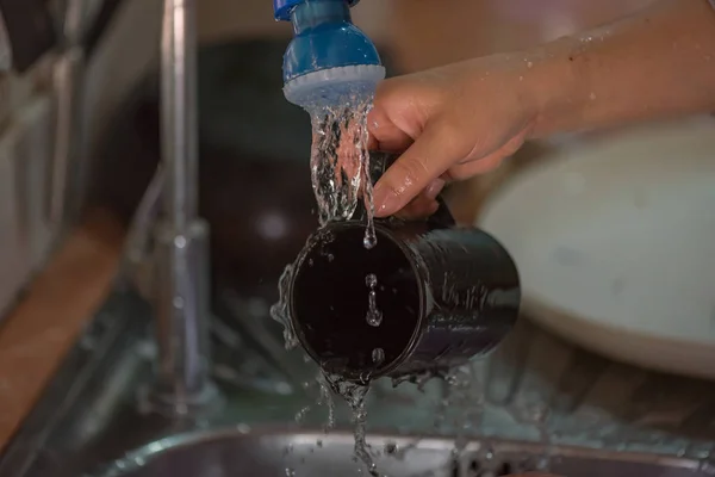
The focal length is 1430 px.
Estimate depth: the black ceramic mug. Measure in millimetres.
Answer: Seen from the camera, the black ceramic mug lies at a depth of 744 mm.
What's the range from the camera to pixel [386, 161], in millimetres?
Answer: Looking through the camera, pixel [386, 161] is about 748 mm away.
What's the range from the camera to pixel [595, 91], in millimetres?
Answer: The distance from the camera to pixel [595, 91] is 824 mm.
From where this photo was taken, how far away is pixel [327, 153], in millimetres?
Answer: Pixel [327, 153] appears at a camera distance of 737 mm.
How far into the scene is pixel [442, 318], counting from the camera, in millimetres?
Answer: The z-distance from the camera to pixel [442, 318] is 722 mm.
